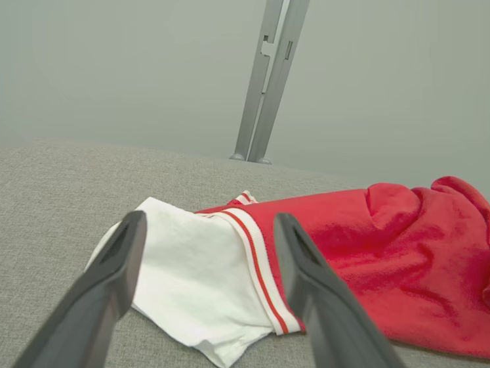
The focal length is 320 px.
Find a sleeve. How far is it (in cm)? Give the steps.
Pixel: (194, 280)
Edges: (169, 204), (235, 361)
Apparent span = √((235 - 169)² + (361 - 204)²) = 170 px
Actual span ≈ 11.5 cm
Distance = focal length · actual span / apparent span = 320 · 11.5 / 170 = 21.6 cm
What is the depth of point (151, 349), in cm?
20.2
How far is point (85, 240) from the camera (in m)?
0.27
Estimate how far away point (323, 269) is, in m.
0.08
